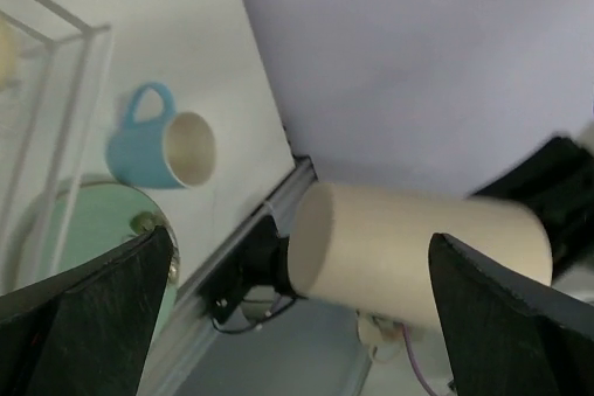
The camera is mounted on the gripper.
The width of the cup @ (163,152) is 11.6 cm.
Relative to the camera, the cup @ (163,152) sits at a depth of 45.4 cm.
